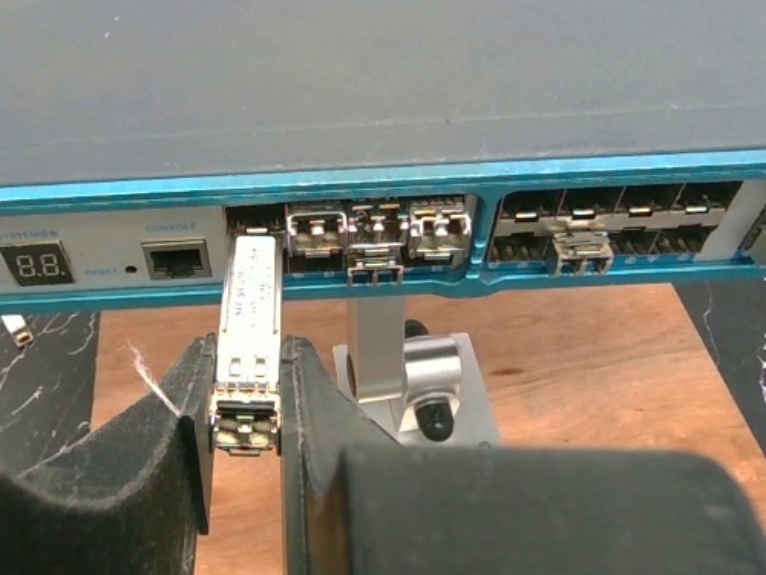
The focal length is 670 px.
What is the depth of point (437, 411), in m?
0.401
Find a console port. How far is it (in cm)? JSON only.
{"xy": [176, 259], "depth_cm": 16.9}
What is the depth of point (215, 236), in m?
0.162
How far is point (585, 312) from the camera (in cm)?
49.6
